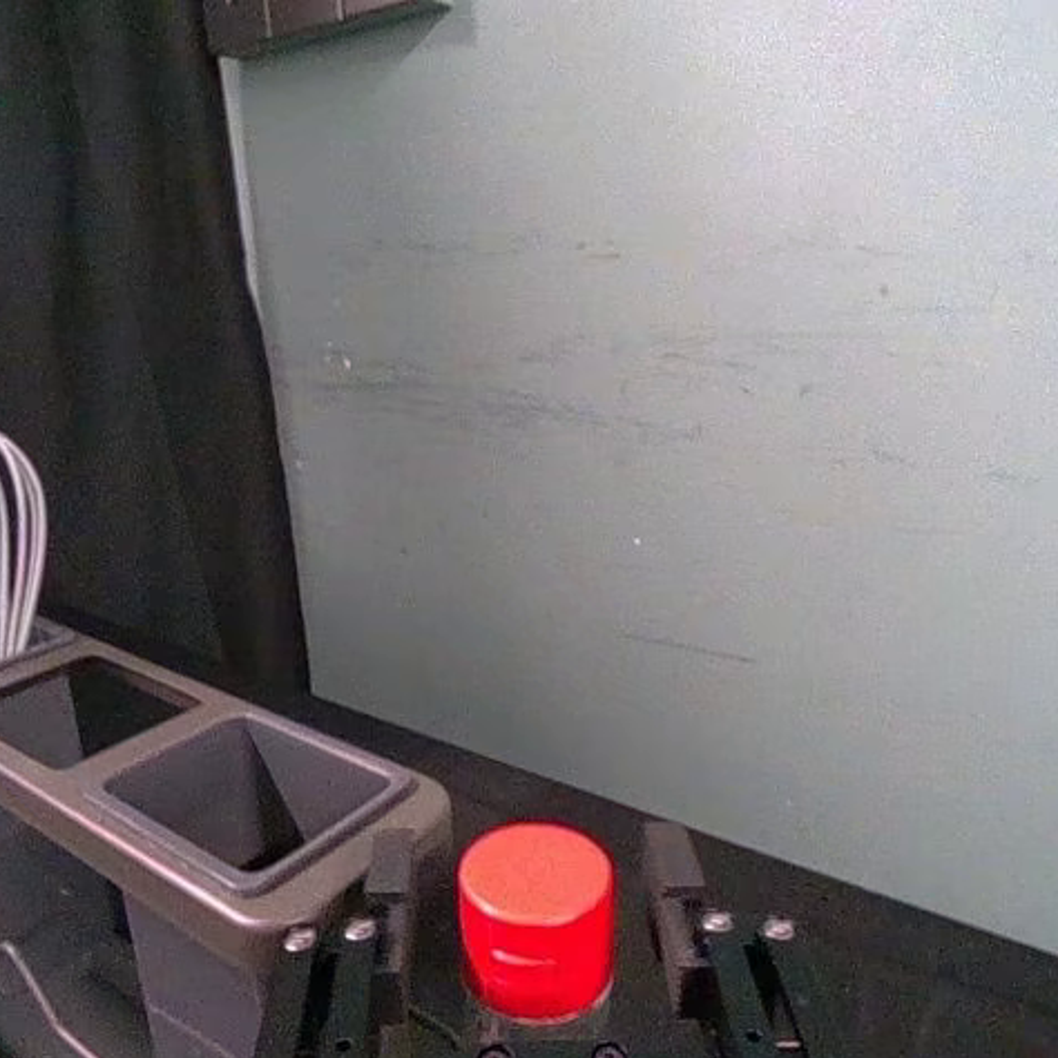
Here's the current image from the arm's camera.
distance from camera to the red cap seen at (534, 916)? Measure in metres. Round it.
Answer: 0.15
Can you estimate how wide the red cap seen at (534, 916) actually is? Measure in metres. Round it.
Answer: 0.03
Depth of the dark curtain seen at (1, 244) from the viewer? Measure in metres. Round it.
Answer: 0.80
